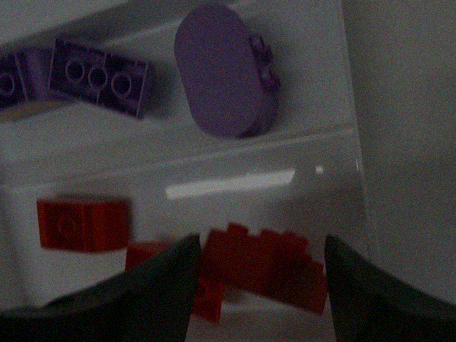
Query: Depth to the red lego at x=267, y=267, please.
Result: 13.3 cm
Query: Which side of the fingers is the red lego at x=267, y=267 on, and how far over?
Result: 0.3 cm right
